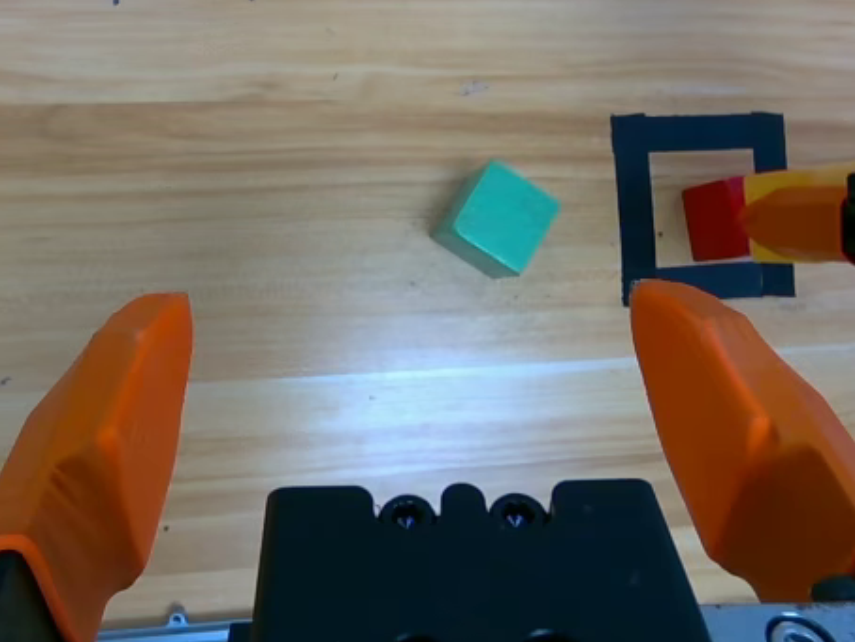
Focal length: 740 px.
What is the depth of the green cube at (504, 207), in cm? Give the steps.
True size ≈ 4.9 cm
Opposite edges: (468, 262), (525, 177)
Size in the image = sqrt((525 - 468)^2 + (262 - 177)^2) = 102 px
Depth = focal length * true size / size in the image = 740 * 4.9 / 102 = 35.5 cm
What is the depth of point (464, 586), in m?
0.07
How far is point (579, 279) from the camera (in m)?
0.39
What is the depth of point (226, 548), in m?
0.36
